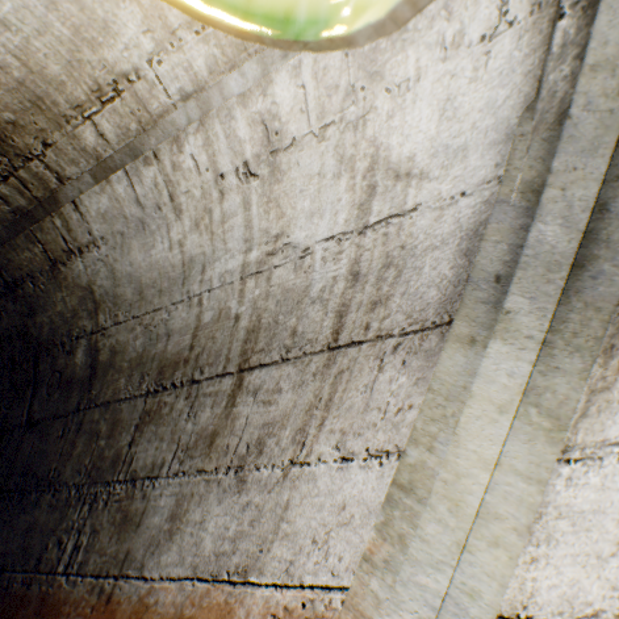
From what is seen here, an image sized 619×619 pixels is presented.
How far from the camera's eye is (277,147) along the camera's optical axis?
3.34 ft

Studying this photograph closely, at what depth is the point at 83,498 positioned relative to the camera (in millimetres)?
1529

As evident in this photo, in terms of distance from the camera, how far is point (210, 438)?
1300mm

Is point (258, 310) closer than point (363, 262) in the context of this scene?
No

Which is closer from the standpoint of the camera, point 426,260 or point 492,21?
point 492,21

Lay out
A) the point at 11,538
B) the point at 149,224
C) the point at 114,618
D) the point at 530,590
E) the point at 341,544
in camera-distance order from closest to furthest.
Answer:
the point at 530,590, the point at 341,544, the point at 149,224, the point at 114,618, the point at 11,538

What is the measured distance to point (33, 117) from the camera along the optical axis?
38.4 inches

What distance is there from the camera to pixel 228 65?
2.90 ft

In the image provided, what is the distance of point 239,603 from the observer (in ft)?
3.82

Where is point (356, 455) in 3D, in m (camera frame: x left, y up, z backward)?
(-0.11, -0.35, -1.08)

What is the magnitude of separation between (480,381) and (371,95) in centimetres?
66

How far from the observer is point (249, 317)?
1250mm

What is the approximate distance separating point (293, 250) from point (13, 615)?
5.79ft

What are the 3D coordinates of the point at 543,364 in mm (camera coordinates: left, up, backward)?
(-459, -104, -890)

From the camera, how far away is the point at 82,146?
41.4 inches

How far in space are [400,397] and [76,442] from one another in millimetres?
1274

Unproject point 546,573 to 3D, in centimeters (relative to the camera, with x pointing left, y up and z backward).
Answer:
(-44, -49, -88)

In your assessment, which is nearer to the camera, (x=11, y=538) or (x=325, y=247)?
(x=325, y=247)

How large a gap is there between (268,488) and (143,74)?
43.0 inches

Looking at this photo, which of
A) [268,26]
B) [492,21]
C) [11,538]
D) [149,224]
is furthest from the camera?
[11,538]

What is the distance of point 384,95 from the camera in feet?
2.98

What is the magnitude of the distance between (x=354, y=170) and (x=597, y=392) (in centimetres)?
68

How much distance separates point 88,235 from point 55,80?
1.68ft
